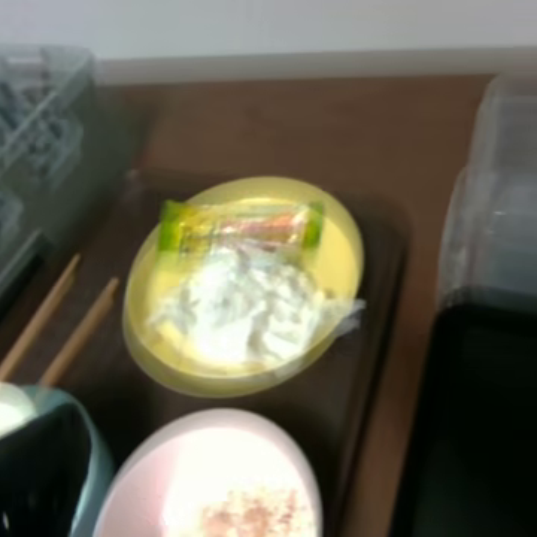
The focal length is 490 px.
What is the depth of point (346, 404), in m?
0.320
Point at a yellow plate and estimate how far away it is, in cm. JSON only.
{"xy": [161, 352], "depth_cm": 34.8}
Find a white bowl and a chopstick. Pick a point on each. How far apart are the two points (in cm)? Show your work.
White bowl: pixel (221, 448), depth ≈ 28.0 cm
Chopstick: pixel (102, 305), depth ≈ 39.4 cm
Difference across the image ≈ 14.1 cm
Depth difference = 39.4 - 28.0 = 11.4 cm
Distance = √(difference across the image² + depth difference²) = √(14.1² + 11.4²) = 18.1 cm
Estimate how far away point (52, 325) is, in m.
0.395
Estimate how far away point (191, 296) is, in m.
0.368
